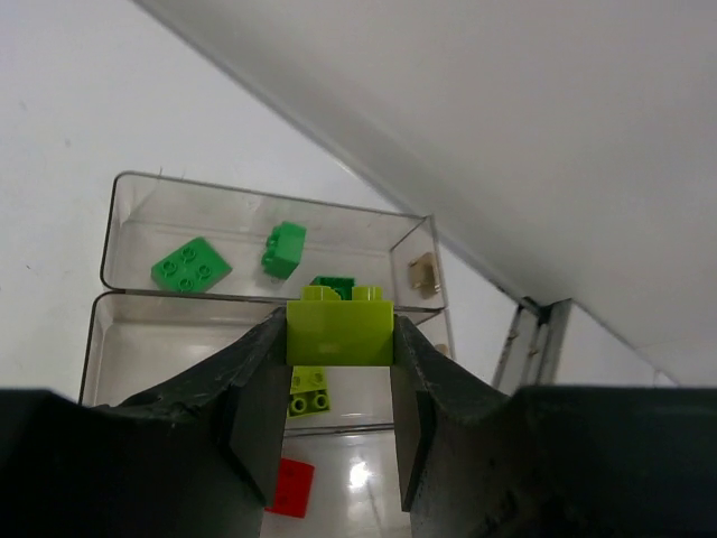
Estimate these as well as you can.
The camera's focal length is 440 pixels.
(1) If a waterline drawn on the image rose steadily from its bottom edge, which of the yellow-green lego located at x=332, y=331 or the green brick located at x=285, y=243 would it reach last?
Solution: the green brick
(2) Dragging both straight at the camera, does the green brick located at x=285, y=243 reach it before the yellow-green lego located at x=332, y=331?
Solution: no
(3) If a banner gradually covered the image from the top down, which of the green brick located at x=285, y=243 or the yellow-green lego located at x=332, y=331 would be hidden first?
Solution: the green brick
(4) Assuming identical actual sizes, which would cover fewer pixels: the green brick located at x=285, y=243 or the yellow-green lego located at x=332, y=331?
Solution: the green brick
